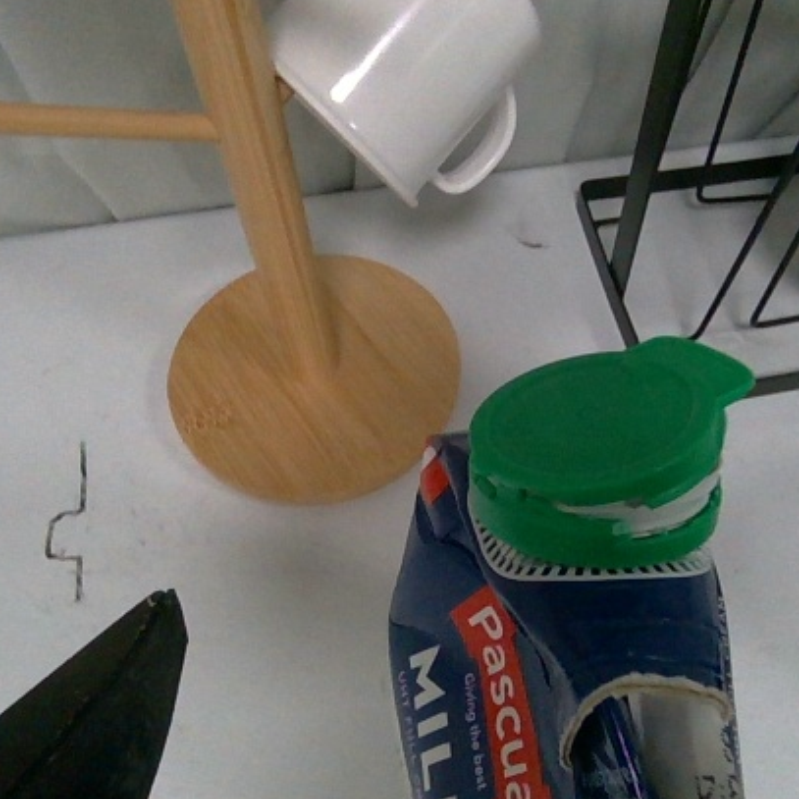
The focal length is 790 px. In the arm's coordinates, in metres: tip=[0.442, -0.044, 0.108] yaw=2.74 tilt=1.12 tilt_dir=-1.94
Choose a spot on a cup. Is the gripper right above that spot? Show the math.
Cup: at (403, 48)
Spot straight below the gripper: (486, 599)
Error right in the image ≈ -0.016 m
Error up in the image ≈ 0.175 m
Image right, in the arm's axes = (cos(yaw), sin(yaw)) = (cos(2.74), sin(2.74)) = (-0.920, 0.391)
Image up, in the arm's axes = (-sin(yaw), cos(yaw)) = (-0.391, -0.920)
Move = error right × image right + error up × image up = -0.016 × (-0.920, 0.391) + 0.175 × (-0.391, -0.920) = (-0.054, -0.167) m
New position = tip + move = (0.442, -0.044) + (-0.054, -0.167) = (0.388, -0.211) m
Length of the move = √((-0.054)² + (-0.167)²) = 0.176 m
Lined up (within 0.02 m)? 0.176 ≥ 0.02, so no
